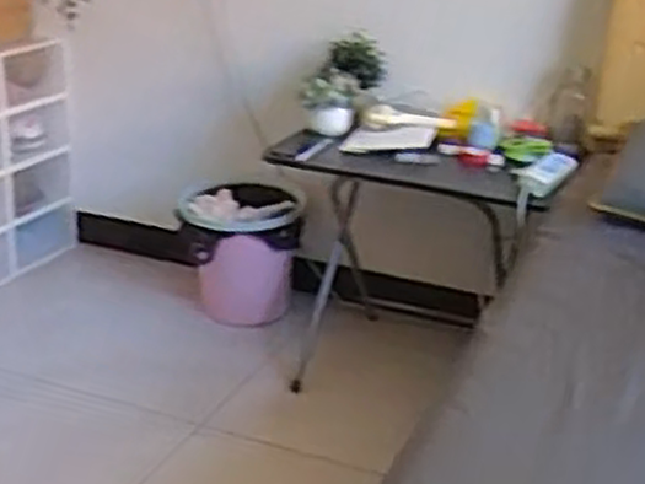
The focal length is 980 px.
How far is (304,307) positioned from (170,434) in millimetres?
457

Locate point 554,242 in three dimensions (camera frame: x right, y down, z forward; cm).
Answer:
(32.9, 0.1, 138.0)

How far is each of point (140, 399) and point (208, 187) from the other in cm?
47.6

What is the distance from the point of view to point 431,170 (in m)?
1.717

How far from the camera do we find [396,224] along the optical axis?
1753mm

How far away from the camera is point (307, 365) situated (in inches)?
73.53

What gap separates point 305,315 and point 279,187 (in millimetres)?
290

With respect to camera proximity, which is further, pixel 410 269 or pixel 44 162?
pixel 44 162

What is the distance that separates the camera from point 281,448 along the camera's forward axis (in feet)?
5.722

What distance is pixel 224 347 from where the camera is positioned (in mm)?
1974

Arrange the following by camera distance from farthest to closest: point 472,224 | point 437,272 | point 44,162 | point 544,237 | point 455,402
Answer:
1. point 44,162
2. point 437,272
3. point 472,224
4. point 544,237
5. point 455,402

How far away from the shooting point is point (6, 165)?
2182 millimetres

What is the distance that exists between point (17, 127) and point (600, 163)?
1.279m

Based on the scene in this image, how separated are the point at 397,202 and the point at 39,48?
0.956 meters

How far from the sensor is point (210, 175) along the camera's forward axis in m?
2.098

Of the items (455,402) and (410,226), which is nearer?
(455,402)

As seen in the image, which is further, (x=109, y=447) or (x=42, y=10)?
(x=42, y=10)

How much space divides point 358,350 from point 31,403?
0.611m

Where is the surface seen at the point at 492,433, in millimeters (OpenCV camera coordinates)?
(174, 197, 1007)

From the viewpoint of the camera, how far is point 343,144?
69.04 inches

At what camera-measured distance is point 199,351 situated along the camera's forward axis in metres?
1.965

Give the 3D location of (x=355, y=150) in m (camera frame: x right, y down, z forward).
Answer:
(0.059, -0.163, 1.754)

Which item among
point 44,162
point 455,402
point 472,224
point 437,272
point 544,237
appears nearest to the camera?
point 455,402
